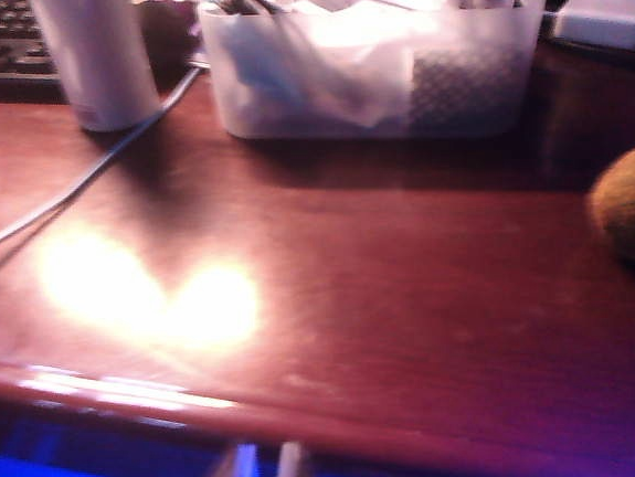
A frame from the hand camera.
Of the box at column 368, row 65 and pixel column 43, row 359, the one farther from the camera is the box at column 368, row 65.
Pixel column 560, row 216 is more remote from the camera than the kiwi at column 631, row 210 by 5.2 centimeters.
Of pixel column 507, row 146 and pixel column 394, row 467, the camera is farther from pixel column 507, row 146.
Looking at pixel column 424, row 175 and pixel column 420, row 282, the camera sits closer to pixel column 420, row 282.
